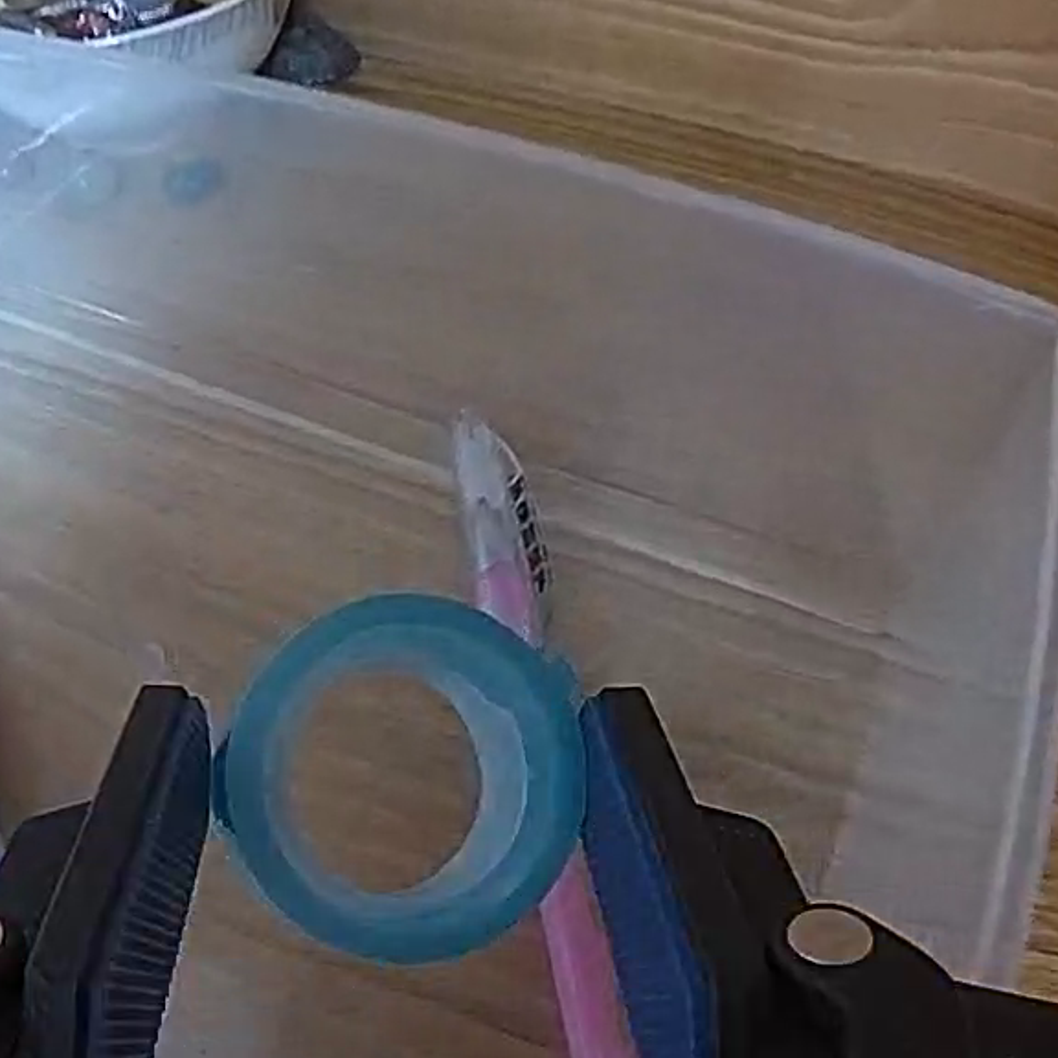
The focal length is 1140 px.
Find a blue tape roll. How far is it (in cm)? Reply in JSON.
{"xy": [511, 697], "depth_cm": 11.4}
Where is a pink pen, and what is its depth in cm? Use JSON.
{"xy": [491, 489], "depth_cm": 21.1}
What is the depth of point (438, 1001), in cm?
16.1
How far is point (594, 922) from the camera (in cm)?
15.8
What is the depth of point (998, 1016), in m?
0.07
